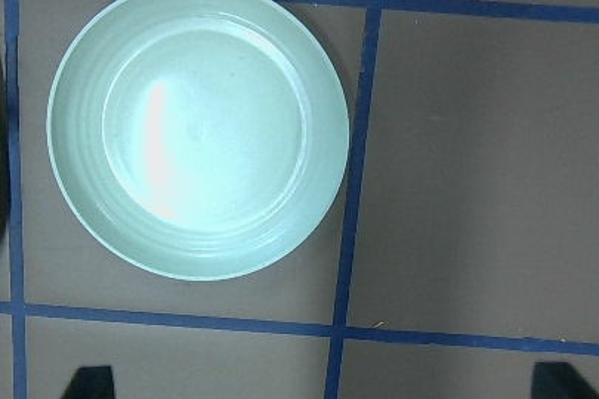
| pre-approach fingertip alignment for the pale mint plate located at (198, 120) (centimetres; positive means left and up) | +6.8, +3.4 |
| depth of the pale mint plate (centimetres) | 46.8 |
